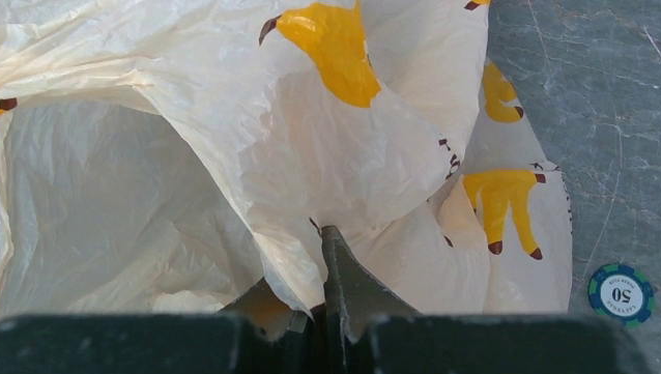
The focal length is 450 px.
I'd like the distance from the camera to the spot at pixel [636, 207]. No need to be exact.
310 millimetres
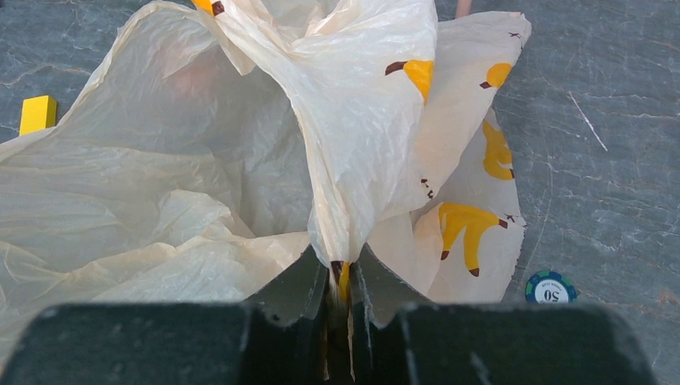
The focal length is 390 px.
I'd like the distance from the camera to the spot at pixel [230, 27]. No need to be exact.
135 millimetres
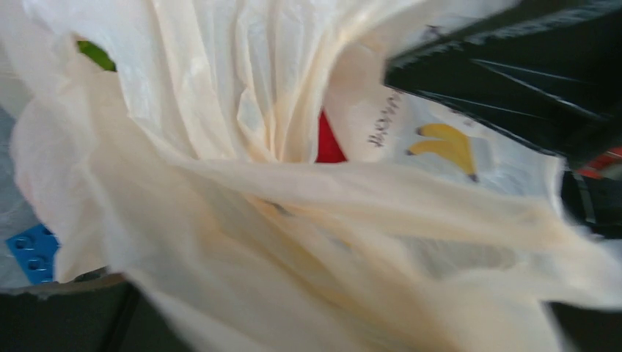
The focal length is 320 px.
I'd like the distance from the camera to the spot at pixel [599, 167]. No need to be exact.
121 millimetres
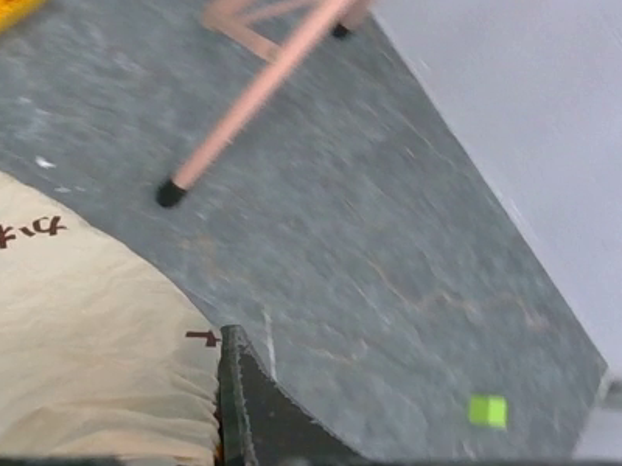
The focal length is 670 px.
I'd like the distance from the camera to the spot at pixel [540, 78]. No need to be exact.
625 millimetres
